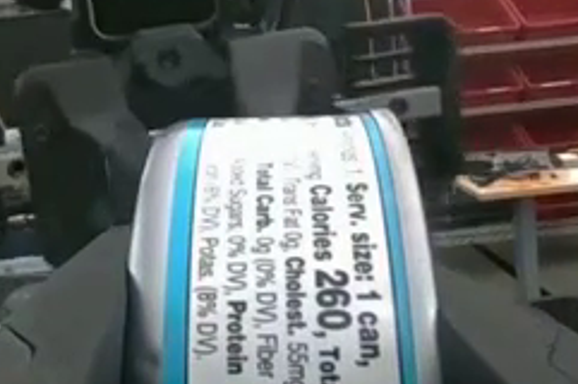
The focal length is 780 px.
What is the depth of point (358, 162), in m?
0.09
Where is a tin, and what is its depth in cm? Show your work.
Position in the image: (286, 322)
Endpoints: (152, 348), (429, 333)
Size in the image = √((429 - 152)² + (348 - 333)²) = 277 px
Real size ≈ 2.8 cm
Depth = focal length · real size / size in the image = 780 · 2.8 / 277 = 7.9 cm
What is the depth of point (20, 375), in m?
0.07
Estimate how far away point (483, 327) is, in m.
0.08
